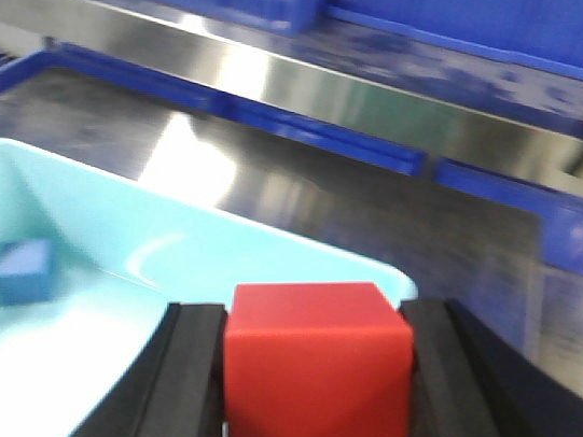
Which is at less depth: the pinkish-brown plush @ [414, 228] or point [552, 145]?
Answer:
pinkish-brown plush not found
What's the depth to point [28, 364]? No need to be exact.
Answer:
approximately 0.38 meters
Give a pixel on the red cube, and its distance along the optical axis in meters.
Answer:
[320, 365], 0.10 meters
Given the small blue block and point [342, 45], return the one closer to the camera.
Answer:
the small blue block
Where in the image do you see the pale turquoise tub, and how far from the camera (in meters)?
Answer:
[182, 243], 0.39 meters
